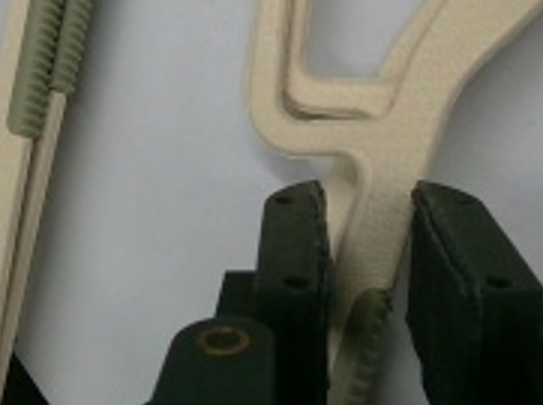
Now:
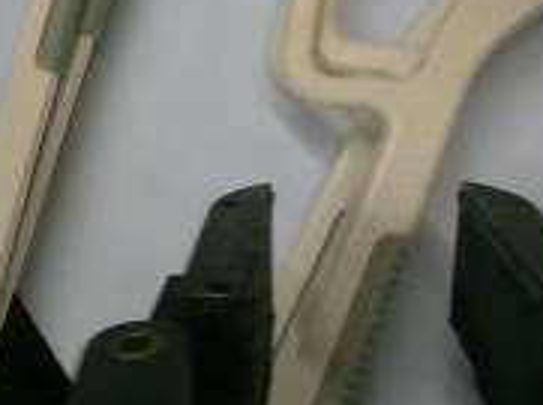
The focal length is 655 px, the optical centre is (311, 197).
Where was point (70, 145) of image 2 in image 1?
[55, 203]
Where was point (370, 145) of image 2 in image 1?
[350, 187]
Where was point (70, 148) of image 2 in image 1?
[55, 206]
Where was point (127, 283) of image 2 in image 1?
[121, 343]
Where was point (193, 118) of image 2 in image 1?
[172, 167]
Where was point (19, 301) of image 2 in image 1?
[21, 366]
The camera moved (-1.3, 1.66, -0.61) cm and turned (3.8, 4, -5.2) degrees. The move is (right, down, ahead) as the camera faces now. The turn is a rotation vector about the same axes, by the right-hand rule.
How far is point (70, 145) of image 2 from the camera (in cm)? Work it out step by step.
In image 1: (55, 203)
Lens distortion: small
With the camera's turn undone = (55, 203) rotated by (-3.8, -4, 5.2) degrees = (-1, 221)
Disparity in y = 221 - 145 = 76 px
Pixels from centre = 221 - 197 = 24 px
Depth = (focal length * move down - pixels from centre * move ahead) / disparity = (655 * 1.66 - 24 * (-0.61)) / 76 = (1087.3 - (-14.64)) / 76 = 1101.94 / 76 = 14.5 cm
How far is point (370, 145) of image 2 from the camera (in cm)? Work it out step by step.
In image 1: (350, 187)
Lens distortion: small
With the camera's turn undone = (350, 187) rotated by (-3.8, -4, 5.2) degrees = (303, 232)
Disparity in y = 232 - 145 = 87 px
Pixels from centre = 232 - 197 = 35 px
Depth = (focal length * move down - pixels from centre * move ahead) / disparity = (655 * 1.66 - 35 * (-0.61)) / 87 = (1087.3 - (-21.35)) / 87 = 1108.65 / 87 = 12.7 cm
